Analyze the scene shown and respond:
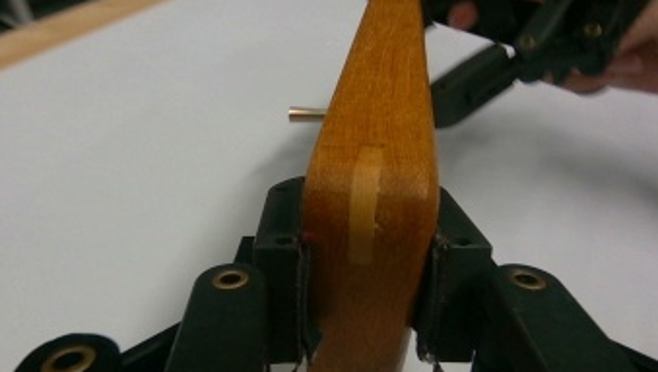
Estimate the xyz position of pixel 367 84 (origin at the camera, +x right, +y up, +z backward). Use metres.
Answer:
(0.009, 0.024, -0.103)

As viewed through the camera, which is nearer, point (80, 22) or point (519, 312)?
point (519, 312)

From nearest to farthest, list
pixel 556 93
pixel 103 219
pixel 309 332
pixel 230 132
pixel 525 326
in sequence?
pixel 525 326, pixel 309 332, pixel 103 219, pixel 230 132, pixel 556 93

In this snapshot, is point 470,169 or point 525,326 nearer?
point 525,326

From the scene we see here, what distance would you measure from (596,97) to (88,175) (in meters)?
0.415

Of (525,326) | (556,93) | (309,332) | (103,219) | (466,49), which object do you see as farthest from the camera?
(466,49)

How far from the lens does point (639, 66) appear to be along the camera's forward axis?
232 millimetres

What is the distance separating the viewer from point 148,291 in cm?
20.3

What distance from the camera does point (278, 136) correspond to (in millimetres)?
296

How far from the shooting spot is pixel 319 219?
7.4 centimetres

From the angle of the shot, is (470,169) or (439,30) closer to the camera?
(470,169)

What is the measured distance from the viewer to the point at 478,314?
0.077m

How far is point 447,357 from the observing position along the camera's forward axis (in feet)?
0.266

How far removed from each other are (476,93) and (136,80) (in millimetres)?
255

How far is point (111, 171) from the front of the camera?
10.06 inches

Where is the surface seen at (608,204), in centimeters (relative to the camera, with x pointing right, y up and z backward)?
(18.7, -1.3, -28.7)

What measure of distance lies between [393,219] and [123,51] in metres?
0.355

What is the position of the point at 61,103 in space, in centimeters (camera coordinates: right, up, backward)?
(-19.1, 5.9, -29.5)

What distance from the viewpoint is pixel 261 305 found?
0.065 meters

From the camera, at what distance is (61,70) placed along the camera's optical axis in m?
0.323

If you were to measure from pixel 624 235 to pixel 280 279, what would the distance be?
0.274m

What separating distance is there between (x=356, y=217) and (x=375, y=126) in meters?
0.022

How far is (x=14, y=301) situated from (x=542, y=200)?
307 mm
